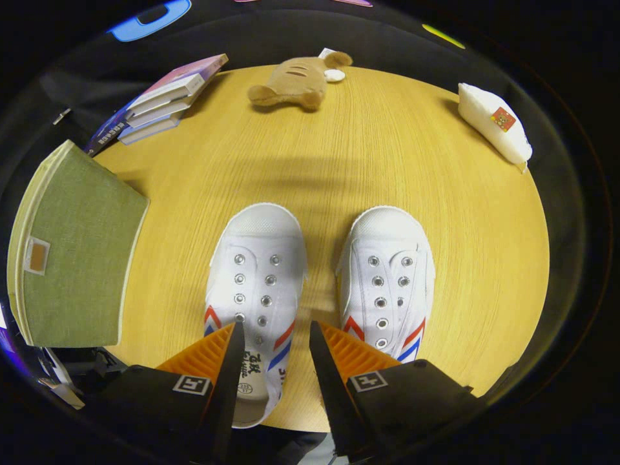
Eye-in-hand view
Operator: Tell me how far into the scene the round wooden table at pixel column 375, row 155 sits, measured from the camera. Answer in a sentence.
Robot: The round wooden table at pixel column 375, row 155 sits 25.1 centimeters from the camera.
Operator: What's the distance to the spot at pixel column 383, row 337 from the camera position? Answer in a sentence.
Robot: The camera is separated from the spot at pixel column 383, row 337 by 13.5 centimeters.
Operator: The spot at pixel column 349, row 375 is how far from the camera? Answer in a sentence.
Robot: The spot at pixel column 349, row 375 is at a depth of 7.7 centimeters.
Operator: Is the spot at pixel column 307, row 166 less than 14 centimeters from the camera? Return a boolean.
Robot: False
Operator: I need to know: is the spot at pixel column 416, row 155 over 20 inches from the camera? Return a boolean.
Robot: False
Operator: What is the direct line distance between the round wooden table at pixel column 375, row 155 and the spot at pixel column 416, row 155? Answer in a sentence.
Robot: The direct distance between the round wooden table at pixel column 375, row 155 and the spot at pixel column 416, row 155 works out to 6.2 centimeters.
